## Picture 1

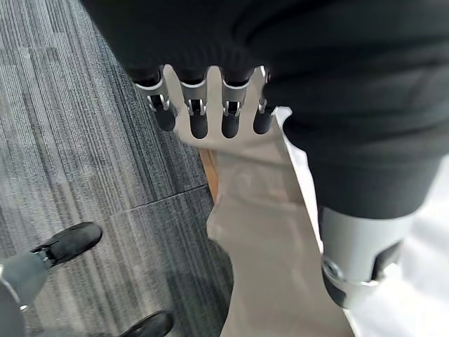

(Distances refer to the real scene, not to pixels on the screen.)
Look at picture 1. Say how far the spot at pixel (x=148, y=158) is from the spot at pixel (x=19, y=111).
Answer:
Approximately 32.8 cm.
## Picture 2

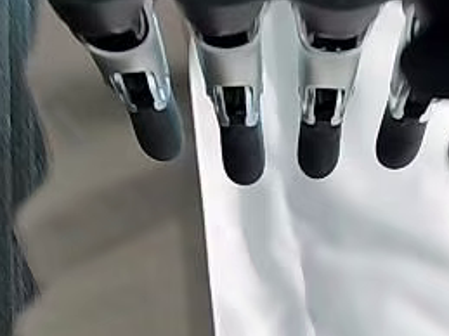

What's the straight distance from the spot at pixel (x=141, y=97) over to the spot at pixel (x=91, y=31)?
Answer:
Approximately 3.2 cm.
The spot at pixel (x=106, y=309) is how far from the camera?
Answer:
Approximately 30.7 cm.
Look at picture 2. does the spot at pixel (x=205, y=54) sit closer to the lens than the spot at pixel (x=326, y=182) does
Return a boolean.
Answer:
True
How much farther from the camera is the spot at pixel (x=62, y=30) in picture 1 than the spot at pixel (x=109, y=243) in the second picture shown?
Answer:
29.9 cm.
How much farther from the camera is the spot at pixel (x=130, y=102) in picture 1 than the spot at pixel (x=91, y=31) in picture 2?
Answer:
54.7 cm.
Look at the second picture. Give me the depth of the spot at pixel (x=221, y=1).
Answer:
Approximately 8.2 cm.
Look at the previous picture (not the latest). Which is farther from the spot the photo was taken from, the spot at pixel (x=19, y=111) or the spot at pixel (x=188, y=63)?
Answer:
The spot at pixel (x=19, y=111).
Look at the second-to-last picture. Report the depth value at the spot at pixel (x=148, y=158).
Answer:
Approximately 67.0 cm.
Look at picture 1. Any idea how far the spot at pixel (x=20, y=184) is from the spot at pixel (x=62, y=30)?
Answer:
Approximately 45.0 cm.
